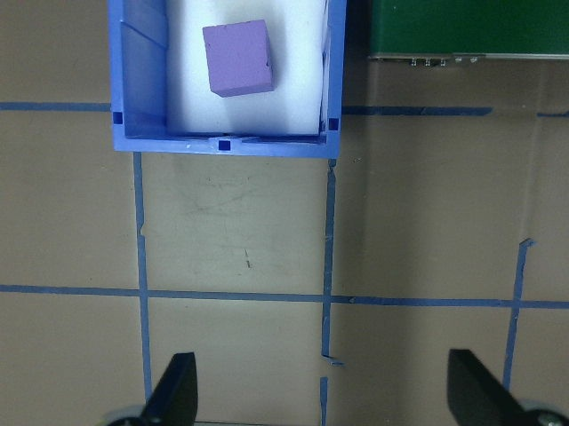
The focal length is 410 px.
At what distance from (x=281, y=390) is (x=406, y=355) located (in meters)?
0.174

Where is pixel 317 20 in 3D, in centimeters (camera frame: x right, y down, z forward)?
(3.3, -21.4, 45.5)

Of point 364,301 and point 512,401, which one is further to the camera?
point 364,301

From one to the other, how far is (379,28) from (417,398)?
0.458 m

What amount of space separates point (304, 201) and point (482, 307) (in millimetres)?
261

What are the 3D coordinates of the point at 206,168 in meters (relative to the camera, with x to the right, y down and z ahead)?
(-0.100, -0.056, 0.504)

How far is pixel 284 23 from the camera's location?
457 mm

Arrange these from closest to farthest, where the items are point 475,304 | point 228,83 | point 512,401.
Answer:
point 512,401 → point 228,83 → point 475,304

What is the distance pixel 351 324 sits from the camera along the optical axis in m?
0.532

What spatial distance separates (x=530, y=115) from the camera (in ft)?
1.536

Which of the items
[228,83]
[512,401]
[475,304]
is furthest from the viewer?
[475,304]

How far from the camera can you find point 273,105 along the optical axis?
18.73 inches

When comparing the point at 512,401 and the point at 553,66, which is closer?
the point at 512,401

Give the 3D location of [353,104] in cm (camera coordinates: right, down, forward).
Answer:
(7.6, -12.7, 47.8)

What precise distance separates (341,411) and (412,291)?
0.194m

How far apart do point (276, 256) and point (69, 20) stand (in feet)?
1.222

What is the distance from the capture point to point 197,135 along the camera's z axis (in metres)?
0.489

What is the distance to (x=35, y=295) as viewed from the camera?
0.552 meters

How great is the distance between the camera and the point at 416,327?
52.7cm

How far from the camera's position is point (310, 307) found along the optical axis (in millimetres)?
531

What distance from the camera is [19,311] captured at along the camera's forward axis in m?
0.558

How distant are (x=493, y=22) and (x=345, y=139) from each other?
0.186 metres

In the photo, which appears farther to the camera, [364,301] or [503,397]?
[364,301]
